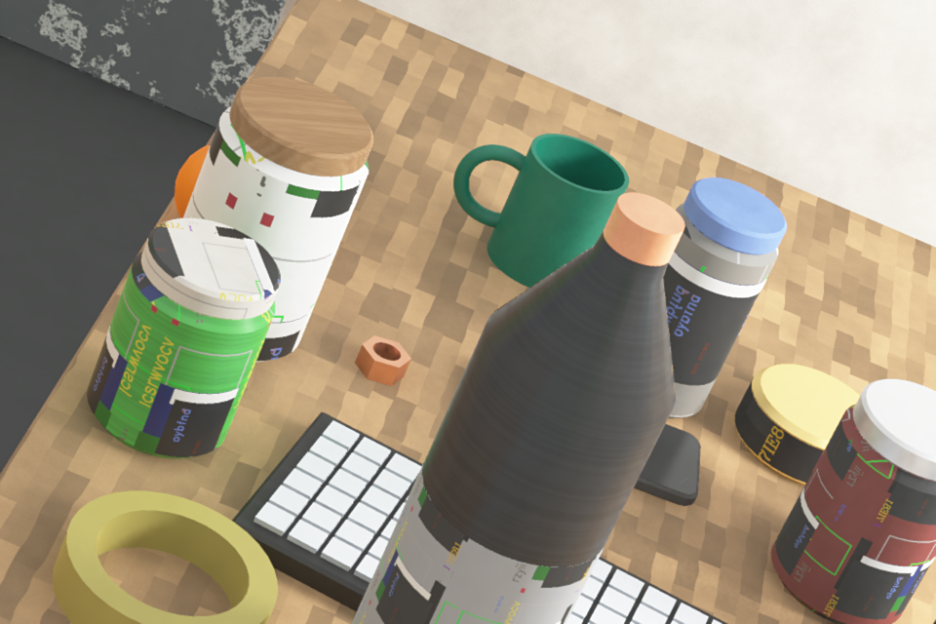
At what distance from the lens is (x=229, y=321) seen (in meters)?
1.355

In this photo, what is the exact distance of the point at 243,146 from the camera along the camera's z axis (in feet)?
4.708

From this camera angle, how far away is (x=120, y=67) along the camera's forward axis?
338.1 cm

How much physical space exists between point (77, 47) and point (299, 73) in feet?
5.328

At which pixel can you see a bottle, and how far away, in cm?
(540, 440), 112.9 cm

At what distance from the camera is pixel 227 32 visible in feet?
10.935

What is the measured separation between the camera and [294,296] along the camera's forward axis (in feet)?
4.843

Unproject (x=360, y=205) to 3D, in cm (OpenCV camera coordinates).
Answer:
(-6.7, -6.7, 169.1)

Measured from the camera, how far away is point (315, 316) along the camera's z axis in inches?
61.58

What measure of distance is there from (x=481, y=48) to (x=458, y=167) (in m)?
0.274

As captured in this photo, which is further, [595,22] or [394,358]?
[595,22]

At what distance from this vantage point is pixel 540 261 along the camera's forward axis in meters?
1.672

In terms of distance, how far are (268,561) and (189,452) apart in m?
0.102

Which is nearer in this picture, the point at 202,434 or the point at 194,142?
the point at 202,434

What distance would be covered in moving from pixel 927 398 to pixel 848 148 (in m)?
0.463

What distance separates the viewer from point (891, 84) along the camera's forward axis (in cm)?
189.4

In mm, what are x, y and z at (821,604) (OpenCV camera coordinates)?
(194, 160, 1488)

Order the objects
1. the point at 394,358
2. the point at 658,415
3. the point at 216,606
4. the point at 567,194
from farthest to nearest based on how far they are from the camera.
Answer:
the point at 567,194, the point at 394,358, the point at 216,606, the point at 658,415
